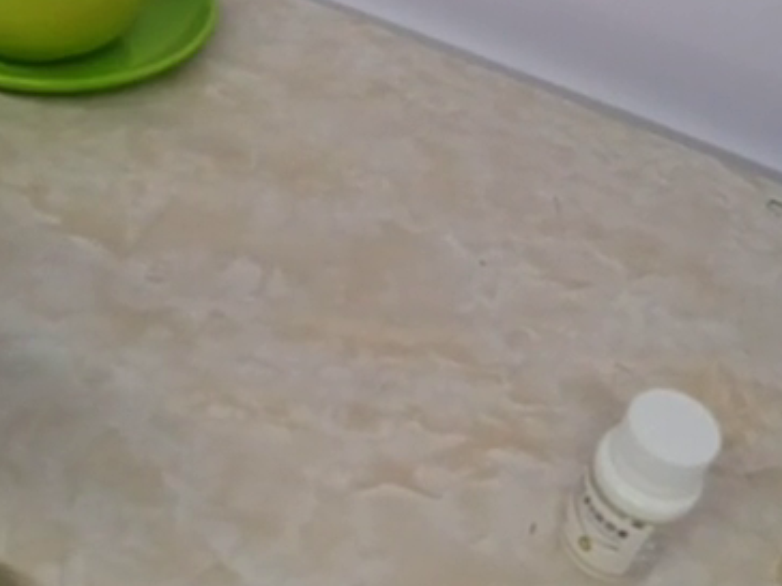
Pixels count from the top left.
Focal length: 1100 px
Q: Sweeping sideways from the photo's centre, which direction gets you to the green plate near (177, 20) before you hit the edge, left or right?
A: left
Q: Is a small leftward camera yaw a good way to centre the small white bottle near (645, 479)?
A: no
Q: If the robot kept only the right half of the image, would the part of the green plate near (177, 20) still be visible?
A: no
